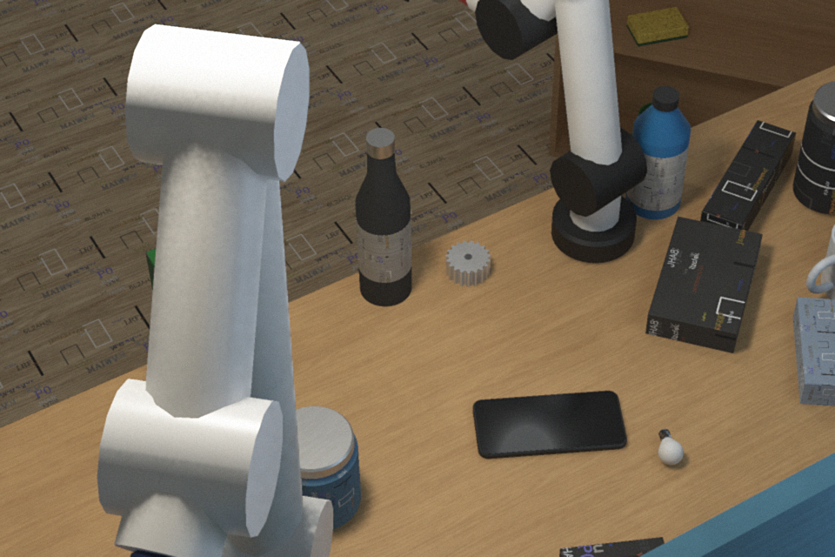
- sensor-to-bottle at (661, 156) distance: 193 cm
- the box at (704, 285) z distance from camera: 189 cm
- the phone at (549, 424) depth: 179 cm
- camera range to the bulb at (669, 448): 174 cm
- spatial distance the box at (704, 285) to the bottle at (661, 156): 16 cm
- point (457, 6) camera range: 375 cm
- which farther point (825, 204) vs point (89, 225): point (89, 225)
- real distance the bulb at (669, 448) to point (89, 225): 182 cm
